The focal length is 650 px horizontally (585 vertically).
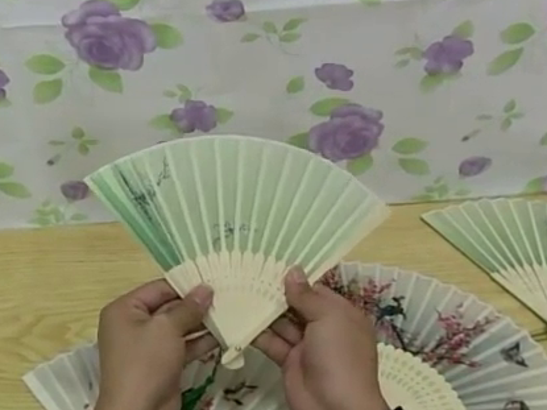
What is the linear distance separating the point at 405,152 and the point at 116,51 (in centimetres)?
33.7

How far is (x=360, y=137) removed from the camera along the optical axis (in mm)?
716

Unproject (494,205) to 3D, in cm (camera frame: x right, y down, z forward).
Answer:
(25.6, 0.0, 78.8)

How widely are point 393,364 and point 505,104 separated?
1.049 feet

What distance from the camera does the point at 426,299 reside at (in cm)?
68.2

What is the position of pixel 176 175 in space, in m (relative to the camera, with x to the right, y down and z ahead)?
(-0.079, -0.026, 0.514)

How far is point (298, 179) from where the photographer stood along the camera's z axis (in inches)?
22.03

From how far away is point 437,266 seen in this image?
2.377ft

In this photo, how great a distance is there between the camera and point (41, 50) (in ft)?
1.923

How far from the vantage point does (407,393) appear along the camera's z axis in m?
0.599

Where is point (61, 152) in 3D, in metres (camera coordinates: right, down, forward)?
(-0.229, -0.063, 0.676)

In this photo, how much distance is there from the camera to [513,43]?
64.1 centimetres

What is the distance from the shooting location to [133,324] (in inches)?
18.81

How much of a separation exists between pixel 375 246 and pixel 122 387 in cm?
38.7

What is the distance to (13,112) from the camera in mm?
634
